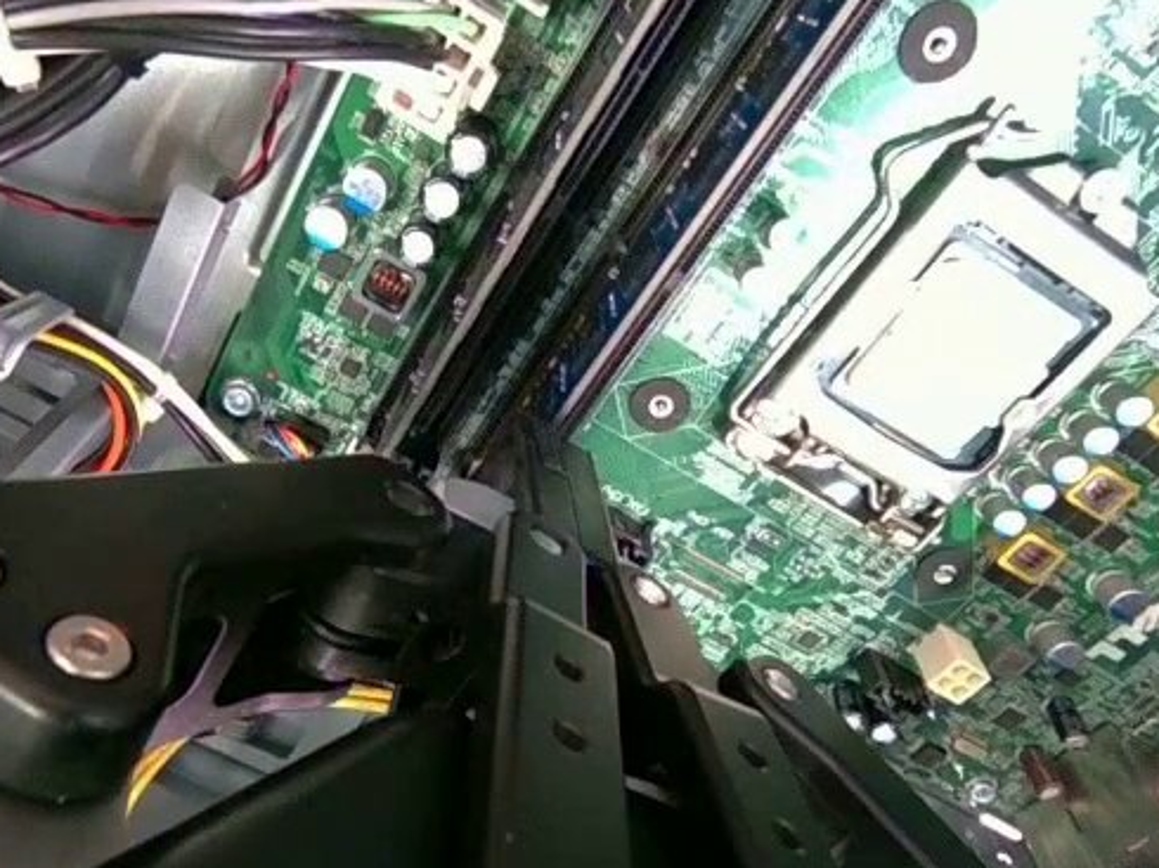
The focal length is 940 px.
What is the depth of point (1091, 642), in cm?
21.0
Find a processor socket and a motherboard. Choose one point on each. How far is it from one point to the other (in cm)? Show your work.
Processor socket: at (970, 299), depth ≈ 16.4 cm
Motherboard: at (907, 441), depth ≈ 18.2 cm
Gap across the image ≈ 2.4 cm
Depth gap = 18.2 − 16.4 = 1.8 cm
Distance = √(gap across the image² + depth gap²) = √(2.4² + 1.8²) = 3.0 cm
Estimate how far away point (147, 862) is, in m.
0.064
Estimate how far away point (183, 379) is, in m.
0.197
